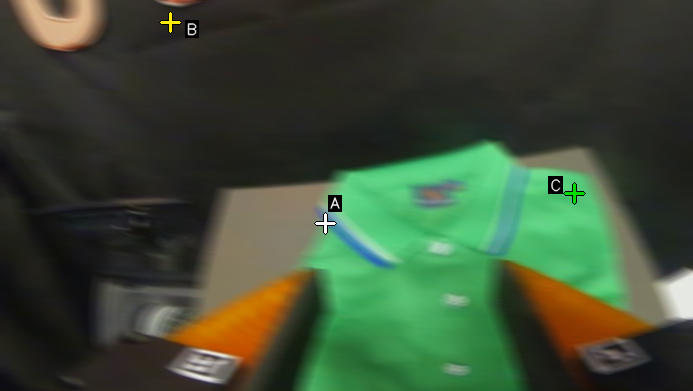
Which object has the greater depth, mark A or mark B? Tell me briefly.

Mark B sits farther back.

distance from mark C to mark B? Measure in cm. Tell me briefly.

It comes to 72.1 centimetres.

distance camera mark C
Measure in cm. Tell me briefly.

Roughly 27.5 centimetres from the viewpoint.

